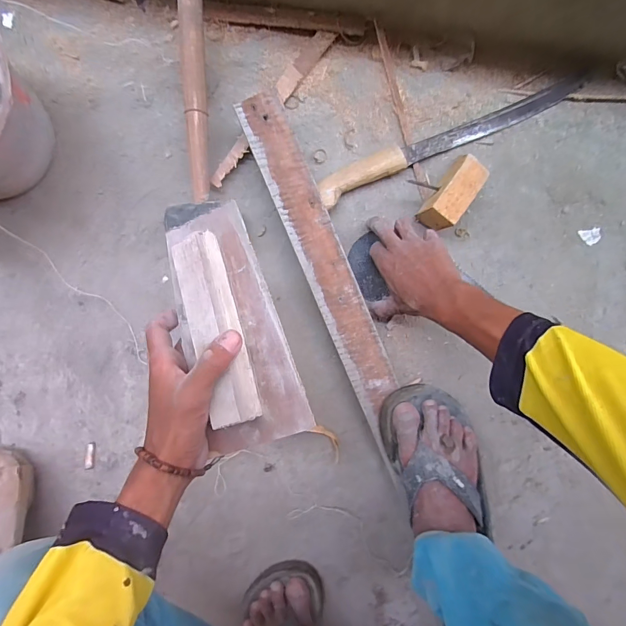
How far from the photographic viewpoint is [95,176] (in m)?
0.51

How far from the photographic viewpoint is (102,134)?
20.05 inches

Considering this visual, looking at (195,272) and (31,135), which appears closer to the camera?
(195,272)

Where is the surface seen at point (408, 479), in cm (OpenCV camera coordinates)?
(11.7, 20.3, 45.5)

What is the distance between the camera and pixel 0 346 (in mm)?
516

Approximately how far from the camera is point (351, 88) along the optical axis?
20.41 inches

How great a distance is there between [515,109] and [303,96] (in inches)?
11.77

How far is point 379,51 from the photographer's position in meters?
0.52

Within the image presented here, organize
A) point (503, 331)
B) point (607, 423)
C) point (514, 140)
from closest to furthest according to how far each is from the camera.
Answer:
1. point (607, 423)
2. point (503, 331)
3. point (514, 140)

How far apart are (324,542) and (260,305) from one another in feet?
1.38

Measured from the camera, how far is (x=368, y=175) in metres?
0.50

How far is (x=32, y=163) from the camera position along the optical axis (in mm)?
470

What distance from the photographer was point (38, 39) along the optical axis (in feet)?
1.65

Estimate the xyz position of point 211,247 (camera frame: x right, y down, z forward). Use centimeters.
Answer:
(-8.9, -5.8, 32.8)

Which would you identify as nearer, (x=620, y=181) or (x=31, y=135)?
(x=31, y=135)

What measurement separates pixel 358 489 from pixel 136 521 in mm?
361

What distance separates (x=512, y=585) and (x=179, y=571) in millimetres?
466

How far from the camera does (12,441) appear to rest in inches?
20.60

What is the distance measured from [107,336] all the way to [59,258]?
0.12m

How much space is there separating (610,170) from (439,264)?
33.6 centimetres

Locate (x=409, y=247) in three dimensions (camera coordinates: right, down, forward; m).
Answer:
(0.118, -0.079, 0.453)

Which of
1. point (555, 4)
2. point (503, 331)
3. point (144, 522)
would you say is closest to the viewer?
point (144, 522)

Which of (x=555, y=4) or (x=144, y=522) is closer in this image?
(x=144, y=522)
